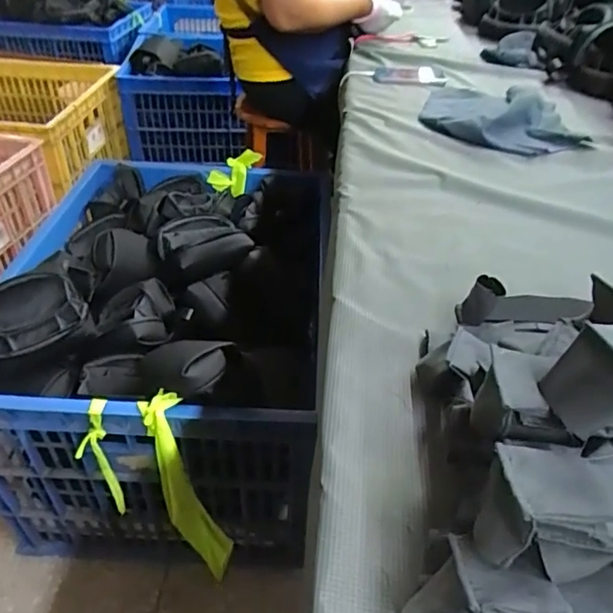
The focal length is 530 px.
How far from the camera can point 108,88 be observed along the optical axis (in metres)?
2.444

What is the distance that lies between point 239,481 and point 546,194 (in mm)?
676

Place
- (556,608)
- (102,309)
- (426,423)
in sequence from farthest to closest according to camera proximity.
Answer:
(102,309)
(426,423)
(556,608)

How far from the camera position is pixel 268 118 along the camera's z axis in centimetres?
155.7

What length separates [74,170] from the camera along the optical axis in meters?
2.129

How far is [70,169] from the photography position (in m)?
2.087

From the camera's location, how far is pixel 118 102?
2477mm

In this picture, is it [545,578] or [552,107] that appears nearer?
[545,578]

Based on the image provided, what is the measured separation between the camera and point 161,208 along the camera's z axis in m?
1.186

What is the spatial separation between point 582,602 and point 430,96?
932 millimetres

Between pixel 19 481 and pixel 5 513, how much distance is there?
0.103m

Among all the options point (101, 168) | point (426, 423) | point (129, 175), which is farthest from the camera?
point (101, 168)

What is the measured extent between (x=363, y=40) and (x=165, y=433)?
3.498 ft

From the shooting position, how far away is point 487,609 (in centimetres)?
26.1

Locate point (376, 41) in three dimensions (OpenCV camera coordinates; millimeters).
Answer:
(174, -660, 1321)

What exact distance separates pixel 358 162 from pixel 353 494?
557 mm

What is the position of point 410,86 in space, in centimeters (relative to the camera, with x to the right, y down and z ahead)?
(21.1, -44.6, 107.5)

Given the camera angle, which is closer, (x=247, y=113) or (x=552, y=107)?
(x=552, y=107)

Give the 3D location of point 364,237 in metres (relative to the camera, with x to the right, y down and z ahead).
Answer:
(0.069, -0.083, 0.632)

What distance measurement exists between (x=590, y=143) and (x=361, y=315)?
58.9cm

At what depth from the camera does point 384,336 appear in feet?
1.633

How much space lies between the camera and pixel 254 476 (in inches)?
37.37

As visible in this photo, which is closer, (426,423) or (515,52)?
(426,423)
